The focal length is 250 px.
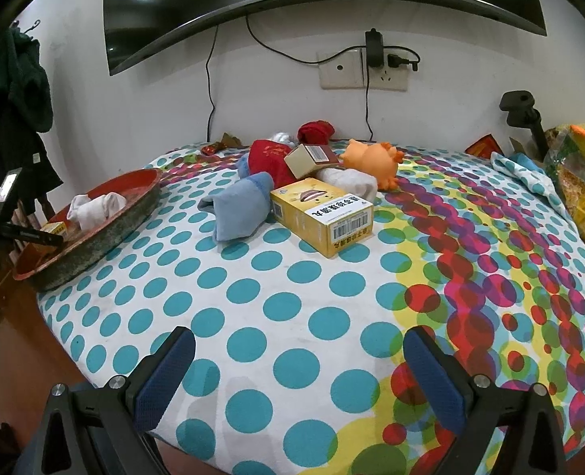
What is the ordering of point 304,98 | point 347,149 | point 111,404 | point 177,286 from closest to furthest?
point 111,404
point 177,286
point 347,149
point 304,98

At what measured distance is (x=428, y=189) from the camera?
0.893ft

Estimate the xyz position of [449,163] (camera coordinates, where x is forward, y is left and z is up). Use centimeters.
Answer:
(35.3, -26.9, 13.4)

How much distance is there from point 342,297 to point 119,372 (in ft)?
0.539

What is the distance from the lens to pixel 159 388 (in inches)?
2.67

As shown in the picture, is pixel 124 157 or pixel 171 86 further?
pixel 124 157

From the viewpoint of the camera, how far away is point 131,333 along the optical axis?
14.6cm

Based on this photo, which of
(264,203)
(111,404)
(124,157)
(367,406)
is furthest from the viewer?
(124,157)

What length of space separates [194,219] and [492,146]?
0.553 m

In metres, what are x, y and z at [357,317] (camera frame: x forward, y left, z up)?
(0.141, -0.040, -0.048)

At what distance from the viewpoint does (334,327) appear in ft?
0.452

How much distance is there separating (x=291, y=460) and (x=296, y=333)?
75mm

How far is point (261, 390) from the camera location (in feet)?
0.361

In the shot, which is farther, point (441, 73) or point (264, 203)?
point (441, 73)

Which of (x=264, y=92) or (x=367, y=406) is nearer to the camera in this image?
(x=367, y=406)

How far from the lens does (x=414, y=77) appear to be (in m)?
0.357

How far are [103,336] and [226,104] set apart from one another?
0.535 m

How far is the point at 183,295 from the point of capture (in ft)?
0.573

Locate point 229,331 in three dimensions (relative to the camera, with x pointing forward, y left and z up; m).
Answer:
(0.145, 0.040, -0.059)

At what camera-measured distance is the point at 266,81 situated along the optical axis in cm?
45.3

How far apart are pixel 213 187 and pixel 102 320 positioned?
246 millimetres

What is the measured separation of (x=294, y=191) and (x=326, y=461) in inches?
8.22

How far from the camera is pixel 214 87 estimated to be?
1.596 feet
